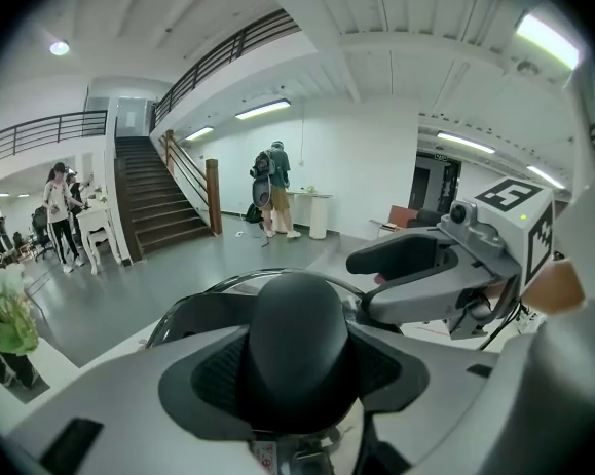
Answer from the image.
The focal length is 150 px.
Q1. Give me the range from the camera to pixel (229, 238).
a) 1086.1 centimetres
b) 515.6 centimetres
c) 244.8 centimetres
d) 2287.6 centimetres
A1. c)

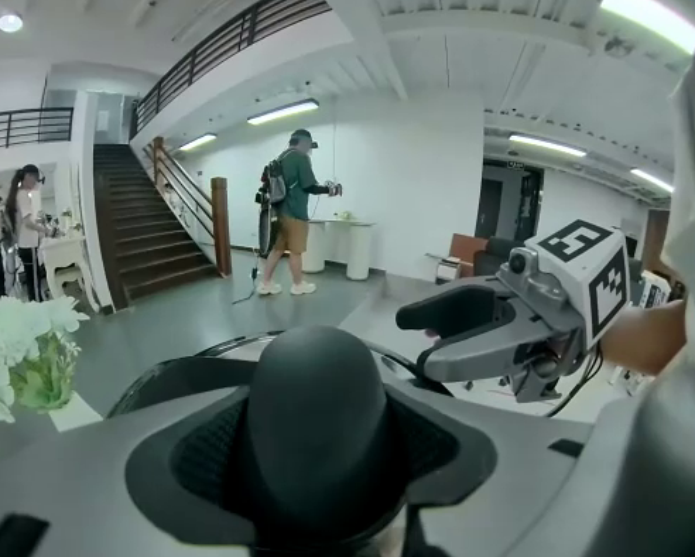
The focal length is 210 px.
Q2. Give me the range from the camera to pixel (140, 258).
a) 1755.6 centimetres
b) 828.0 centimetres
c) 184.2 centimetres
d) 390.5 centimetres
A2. c)

